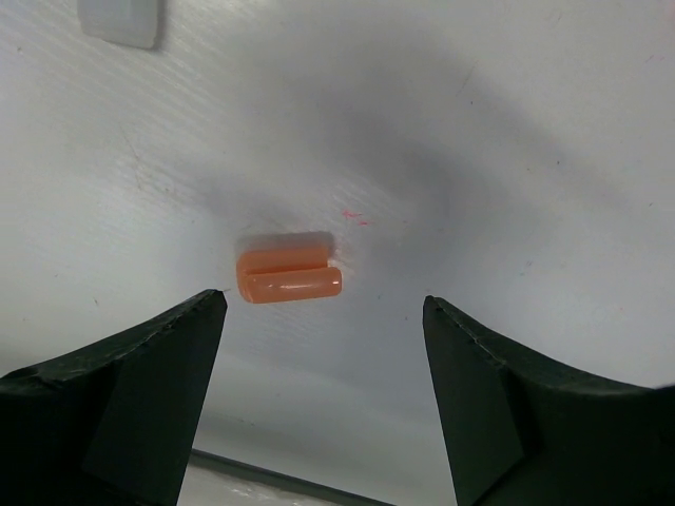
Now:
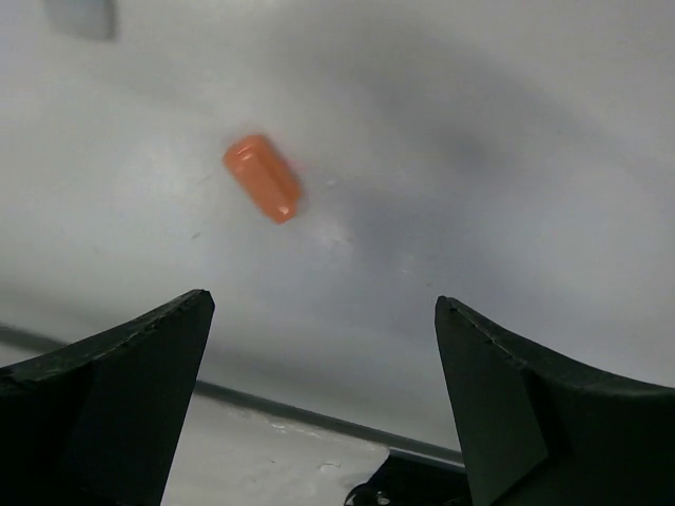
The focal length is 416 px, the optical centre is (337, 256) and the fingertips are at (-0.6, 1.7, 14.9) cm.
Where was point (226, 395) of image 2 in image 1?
[232, 468]
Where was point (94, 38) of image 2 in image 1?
[138, 47]
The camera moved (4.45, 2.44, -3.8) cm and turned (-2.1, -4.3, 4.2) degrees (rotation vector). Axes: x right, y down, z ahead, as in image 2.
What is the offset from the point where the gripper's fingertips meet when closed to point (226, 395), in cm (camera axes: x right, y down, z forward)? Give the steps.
Same point in image 1: (232, 468)
Lens distortion: small
Corrected for the turn = (232, 468) rotated by (2.1, 4.3, -4.2) degrees = (281, 452)
Disparity in y = 452 - 395 = 57 px
Pixels from centre = 452 - 256 = 196 px
Depth = (focal length · move down - pixels from centre · move ahead) / disparity = (416 · 2.44 - 196 · (-3.8)) / 57 = (1015.04 - (-744.8)) / 57 = 1759.84 / 57 = 30.9 cm
Right of the camera = (x - centre x) · depth / focal length = (226 - 337) · 30.9 / 416 = -8.2 cm
Down from the camera = (y - centre y) · depth / focal length = (395 - 256) · 30.9 / 416 = 10.3 cm
Offset = (right, down, depth) - fingertips = (-8.2, 10.3, 30.9) - (-0.6, 1.7, 14.9) = (-7.6, 8.6, 16.0) cm
Between the fingers? no
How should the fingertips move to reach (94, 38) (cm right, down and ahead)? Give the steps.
Same point in image 1: (138, 47)
Lens distortion: small
Corrected for the turn = (138, 47) rotated by (2.1, 4.3, -4.2) degrees = (157, 49)
Disparity in x = 157 - 94 = 63 px
Pixels from centre = 157 - 337 = -180 px
Depth = (focal length · move right - pixels from centre · move ahead) / disparity = (416 · 4.45 - (-180) · (-3.8)) / 63 = (1851.2 - 684) / 63 = 1167.2 / 63 = 18.5 cm
Right of the camera ≈ -10.9 cm
Down from the camera ≈ -9.8 cm
Offset = (right, down, depth) - fingertips = (-10.9, -9.8, 18.5) - (-0.6, 1.7, 14.9) = (-10.3, -11.5, 3.6) cm
Between the fingers? no
